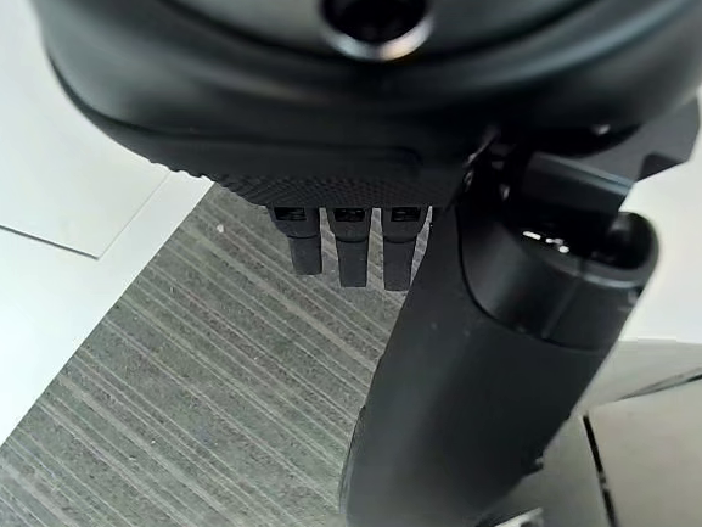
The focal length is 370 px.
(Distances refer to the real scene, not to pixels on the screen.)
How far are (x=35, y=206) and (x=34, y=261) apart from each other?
3.09 inches

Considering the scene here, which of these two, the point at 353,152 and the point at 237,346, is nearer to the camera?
the point at 353,152

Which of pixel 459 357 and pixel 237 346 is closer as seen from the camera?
pixel 459 357

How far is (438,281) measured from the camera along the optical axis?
70mm

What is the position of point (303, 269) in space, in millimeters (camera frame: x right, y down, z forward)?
(-20, 2, 156)

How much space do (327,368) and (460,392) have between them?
533mm

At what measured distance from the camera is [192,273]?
0.616 m

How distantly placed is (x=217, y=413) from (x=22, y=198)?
0.362 meters

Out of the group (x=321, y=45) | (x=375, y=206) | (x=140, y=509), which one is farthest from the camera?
(x=140, y=509)

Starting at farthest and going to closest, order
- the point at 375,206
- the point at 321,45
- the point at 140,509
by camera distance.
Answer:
the point at 140,509 → the point at 375,206 → the point at 321,45

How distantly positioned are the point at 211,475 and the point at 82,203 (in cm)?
40.6

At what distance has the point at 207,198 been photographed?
0.635 metres

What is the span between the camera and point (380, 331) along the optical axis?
1.919ft

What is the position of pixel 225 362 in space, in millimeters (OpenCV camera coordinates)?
(-194, 153, 589)

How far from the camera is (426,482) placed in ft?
0.284

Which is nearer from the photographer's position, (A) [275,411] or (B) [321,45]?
(B) [321,45]

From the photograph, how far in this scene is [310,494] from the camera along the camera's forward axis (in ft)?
1.784

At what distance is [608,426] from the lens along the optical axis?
0.316ft

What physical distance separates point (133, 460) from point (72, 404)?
124 mm

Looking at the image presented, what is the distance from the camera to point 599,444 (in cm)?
9.2

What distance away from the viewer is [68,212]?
447 mm

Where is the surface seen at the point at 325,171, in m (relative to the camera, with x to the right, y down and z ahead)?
(-0.004, -0.017, 0.067)

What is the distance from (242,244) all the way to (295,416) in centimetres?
28.8
